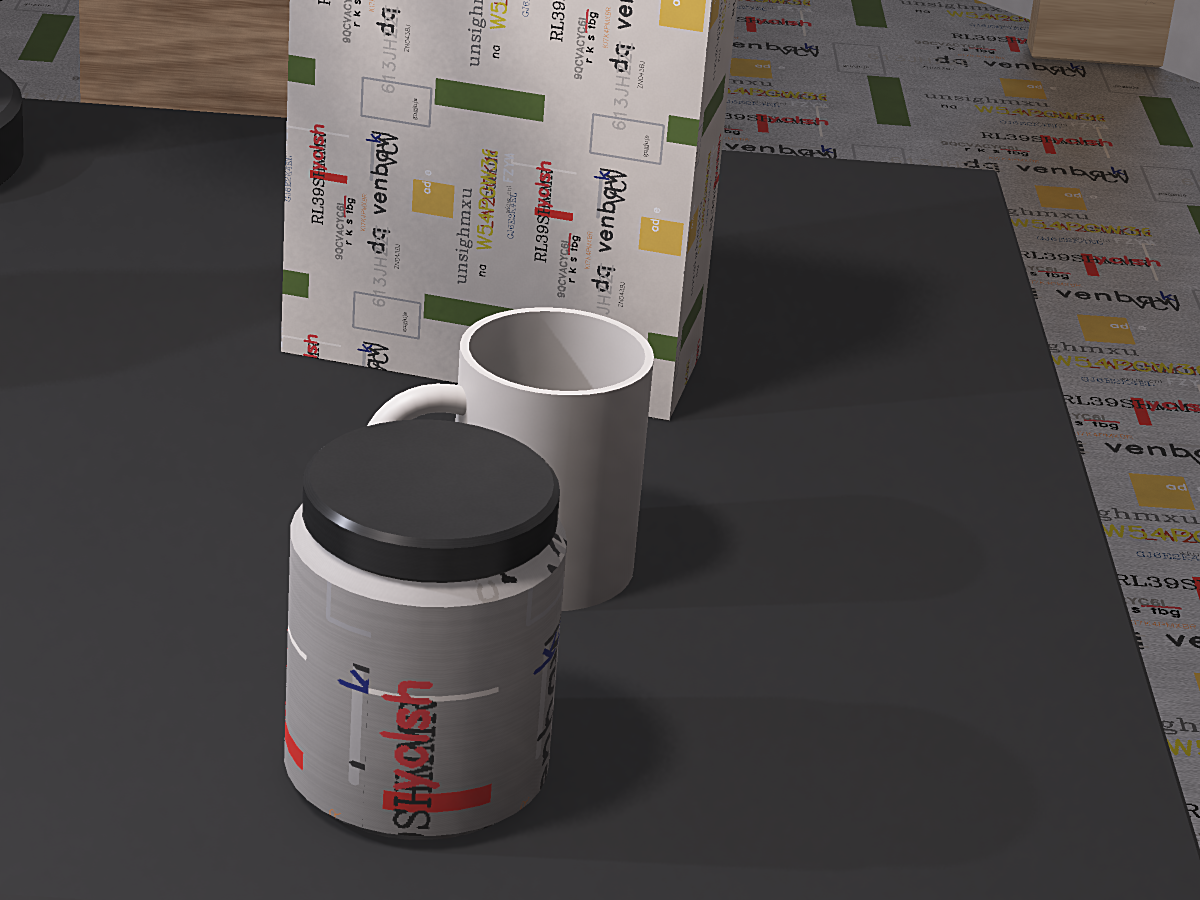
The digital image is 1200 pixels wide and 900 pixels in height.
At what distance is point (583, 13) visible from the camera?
1055 mm

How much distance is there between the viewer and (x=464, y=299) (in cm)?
112.2

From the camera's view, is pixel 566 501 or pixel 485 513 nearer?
pixel 485 513

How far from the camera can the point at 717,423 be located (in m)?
1.128

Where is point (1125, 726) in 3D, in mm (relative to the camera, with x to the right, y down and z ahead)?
(179, 94, 956)

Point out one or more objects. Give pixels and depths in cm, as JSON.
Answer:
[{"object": "jar", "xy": [423, 628], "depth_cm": 82.5}]

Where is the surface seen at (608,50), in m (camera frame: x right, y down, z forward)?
(0.003, -0.151, 1.059)

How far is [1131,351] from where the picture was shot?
290.1cm

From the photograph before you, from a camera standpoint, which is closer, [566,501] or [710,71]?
[566,501]

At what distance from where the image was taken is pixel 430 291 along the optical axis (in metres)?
1.124

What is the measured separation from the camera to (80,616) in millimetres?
966

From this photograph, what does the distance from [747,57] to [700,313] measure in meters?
2.462

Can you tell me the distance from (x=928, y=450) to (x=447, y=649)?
1.135 ft

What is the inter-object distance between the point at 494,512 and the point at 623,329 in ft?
0.596

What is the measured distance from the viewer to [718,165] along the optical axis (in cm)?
113.5

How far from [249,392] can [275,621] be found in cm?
17.1

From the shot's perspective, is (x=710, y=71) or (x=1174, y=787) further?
(x=710, y=71)

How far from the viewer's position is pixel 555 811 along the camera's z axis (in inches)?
34.96
